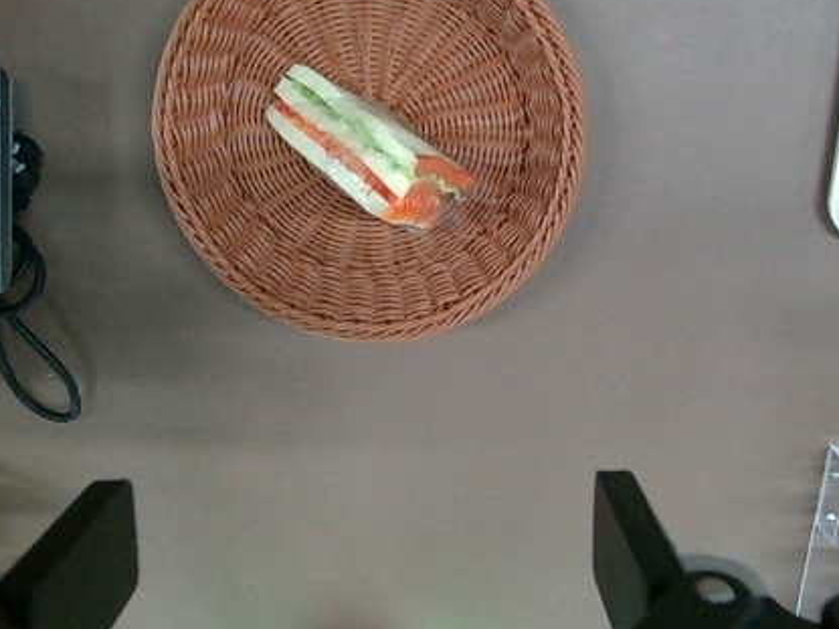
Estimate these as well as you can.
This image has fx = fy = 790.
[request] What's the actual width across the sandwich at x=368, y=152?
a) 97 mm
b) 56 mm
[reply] b) 56 mm
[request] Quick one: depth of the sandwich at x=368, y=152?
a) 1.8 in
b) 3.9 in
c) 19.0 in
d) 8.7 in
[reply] c) 19.0 in
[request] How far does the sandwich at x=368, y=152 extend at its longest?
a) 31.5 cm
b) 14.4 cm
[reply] b) 14.4 cm
